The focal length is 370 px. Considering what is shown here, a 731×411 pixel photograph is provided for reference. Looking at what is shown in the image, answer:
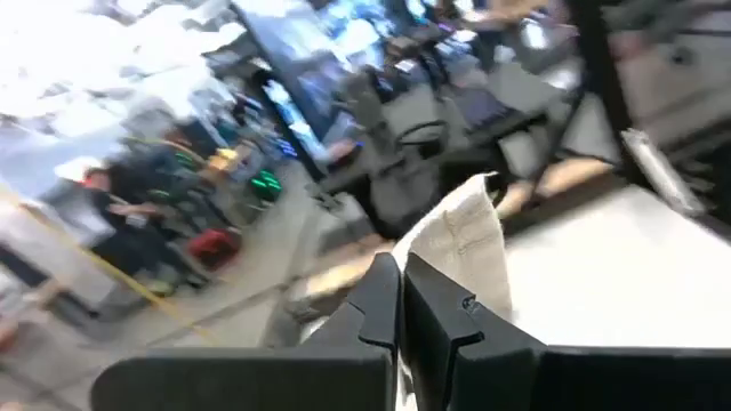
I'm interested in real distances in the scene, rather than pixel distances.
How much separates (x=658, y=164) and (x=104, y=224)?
5.200 m

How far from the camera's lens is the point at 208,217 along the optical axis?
192.99 inches

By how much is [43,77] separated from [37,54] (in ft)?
0.740

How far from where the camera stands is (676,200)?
0.583 meters

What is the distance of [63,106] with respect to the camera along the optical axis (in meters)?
4.071

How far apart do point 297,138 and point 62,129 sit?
437.1cm

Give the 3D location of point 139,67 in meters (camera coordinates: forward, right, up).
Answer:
(4.266, -2.663, 1.654)

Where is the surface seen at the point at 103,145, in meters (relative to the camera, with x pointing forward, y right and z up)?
(4.283, -3.101, 0.752)

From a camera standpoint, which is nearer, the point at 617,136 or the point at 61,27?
the point at 617,136

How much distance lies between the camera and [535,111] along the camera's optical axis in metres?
1.009

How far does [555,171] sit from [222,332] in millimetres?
3093

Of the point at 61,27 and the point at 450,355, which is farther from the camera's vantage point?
the point at 61,27

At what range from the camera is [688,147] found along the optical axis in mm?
659

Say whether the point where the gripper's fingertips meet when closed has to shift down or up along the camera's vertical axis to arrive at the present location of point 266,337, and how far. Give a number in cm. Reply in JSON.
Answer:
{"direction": "down", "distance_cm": 92.7}

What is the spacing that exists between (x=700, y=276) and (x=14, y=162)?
5.545 meters

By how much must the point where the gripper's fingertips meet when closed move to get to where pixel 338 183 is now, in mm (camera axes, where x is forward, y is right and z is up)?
(1083, -106, 104)

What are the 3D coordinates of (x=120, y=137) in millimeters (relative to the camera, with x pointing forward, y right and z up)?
(4336, -2934, 855)

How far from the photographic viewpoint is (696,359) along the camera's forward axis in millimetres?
35

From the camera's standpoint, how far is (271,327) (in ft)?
9.281

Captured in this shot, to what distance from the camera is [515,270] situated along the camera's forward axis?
26.13 inches

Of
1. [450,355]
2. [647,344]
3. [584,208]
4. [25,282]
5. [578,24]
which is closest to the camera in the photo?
[450,355]

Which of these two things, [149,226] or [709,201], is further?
[149,226]

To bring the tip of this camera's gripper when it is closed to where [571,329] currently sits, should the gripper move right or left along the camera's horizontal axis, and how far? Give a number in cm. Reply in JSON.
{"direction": "right", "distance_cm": 27.5}

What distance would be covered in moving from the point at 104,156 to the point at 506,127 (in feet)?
15.730

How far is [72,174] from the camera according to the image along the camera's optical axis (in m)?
4.187

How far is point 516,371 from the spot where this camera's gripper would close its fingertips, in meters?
0.067

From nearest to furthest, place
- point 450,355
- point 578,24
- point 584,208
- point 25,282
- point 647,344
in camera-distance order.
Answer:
point 450,355 < point 647,344 < point 578,24 < point 584,208 < point 25,282
